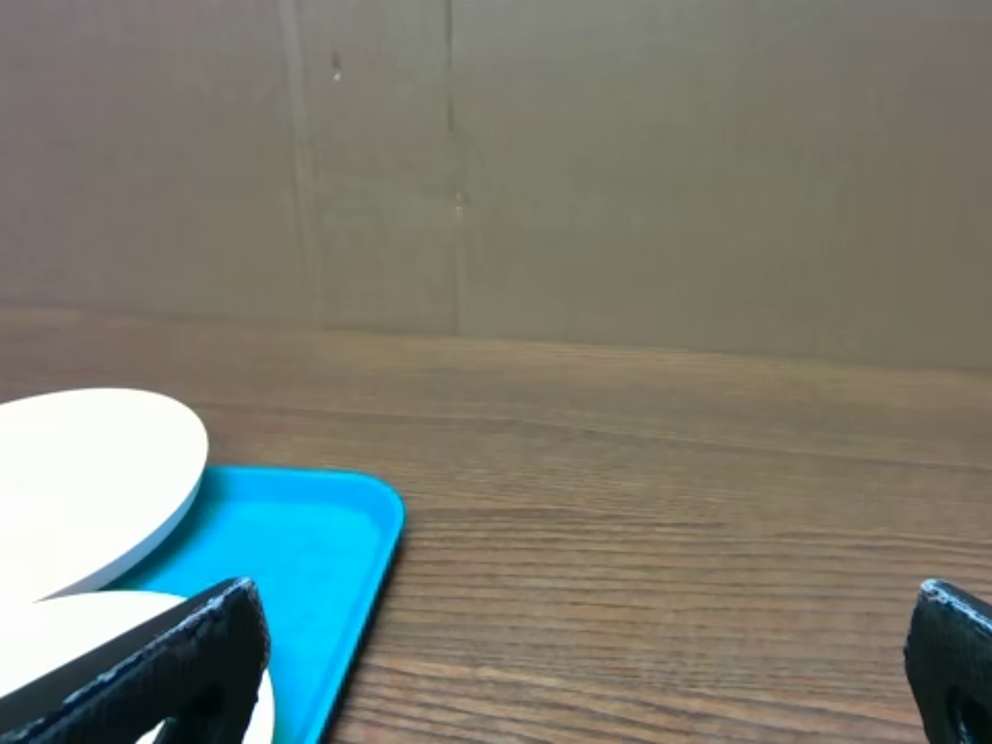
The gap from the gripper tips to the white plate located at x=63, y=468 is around four hundred forty millimetres.
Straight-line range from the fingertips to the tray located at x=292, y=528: three hundred thirty-four millimetres.
